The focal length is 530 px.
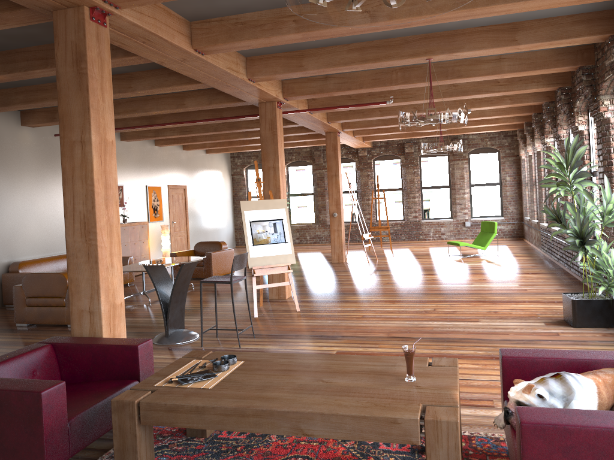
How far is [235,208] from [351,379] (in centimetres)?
1578

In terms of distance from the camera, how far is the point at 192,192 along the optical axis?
15596mm

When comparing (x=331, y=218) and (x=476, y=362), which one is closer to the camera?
(x=476, y=362)

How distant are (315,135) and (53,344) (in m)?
10.8

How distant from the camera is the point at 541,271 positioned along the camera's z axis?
32.0 feet

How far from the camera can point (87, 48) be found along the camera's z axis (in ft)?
13.1

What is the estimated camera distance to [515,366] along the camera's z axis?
2980 mm

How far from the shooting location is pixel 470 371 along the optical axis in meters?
4.54

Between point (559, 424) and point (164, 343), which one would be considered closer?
point (559, 424)

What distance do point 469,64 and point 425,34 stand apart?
61.3 inches

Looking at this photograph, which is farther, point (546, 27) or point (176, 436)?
point (546, 27)

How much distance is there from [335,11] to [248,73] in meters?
4.52

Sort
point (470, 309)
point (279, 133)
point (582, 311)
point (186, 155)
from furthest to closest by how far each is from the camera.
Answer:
point (186, 155)
point (279, 133)
point (470, 309)
point (582, 311)

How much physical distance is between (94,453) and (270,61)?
4.82m

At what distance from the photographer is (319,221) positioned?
17.6m

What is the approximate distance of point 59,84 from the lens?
4050mm

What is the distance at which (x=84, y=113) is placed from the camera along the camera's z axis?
4.00m

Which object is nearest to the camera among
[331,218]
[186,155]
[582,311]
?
[582,311]

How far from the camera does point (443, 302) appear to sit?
24.3 ft

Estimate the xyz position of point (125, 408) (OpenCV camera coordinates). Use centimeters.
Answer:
(-94, 105, 275)

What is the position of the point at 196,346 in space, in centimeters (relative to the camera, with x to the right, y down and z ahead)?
(-120, 154, 579)

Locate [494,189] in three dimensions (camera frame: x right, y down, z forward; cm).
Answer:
(574, -49, 1626)

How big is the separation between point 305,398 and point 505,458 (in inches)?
50.0
